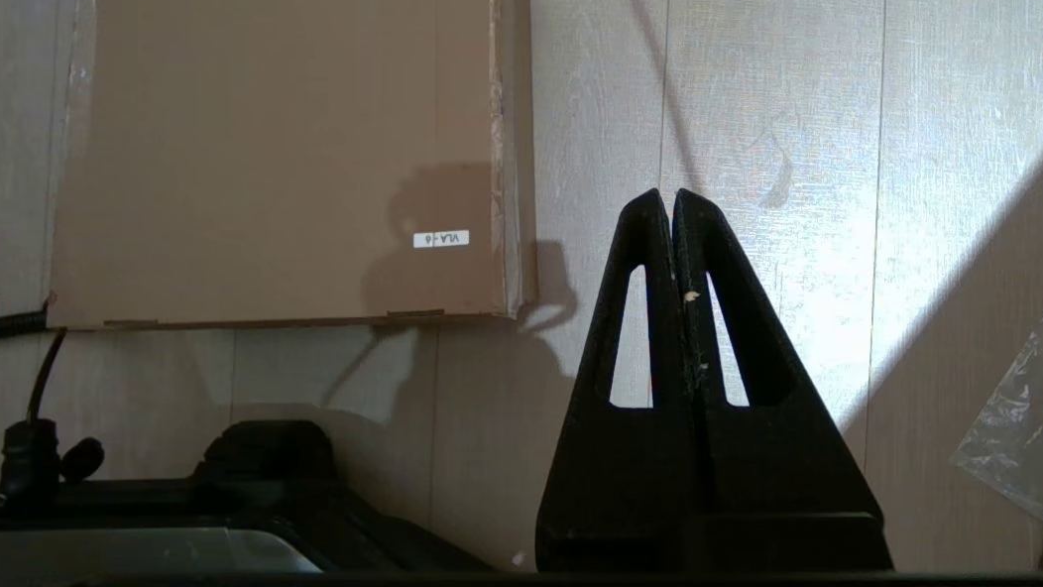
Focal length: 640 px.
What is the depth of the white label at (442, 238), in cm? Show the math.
Actual size ≈ 4.3 cm
Opposite edges: (411, 241), (470, 237)
Apparent size = sqrt((470 - 411)^2 + (241 - 237)^2) = 59 px
Depth = focal length * actual size / apparent size = 640 * 4.3 / 59 = 46.6 cm
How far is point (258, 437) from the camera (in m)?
0.540
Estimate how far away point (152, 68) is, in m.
0.493
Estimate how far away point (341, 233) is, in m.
0.473
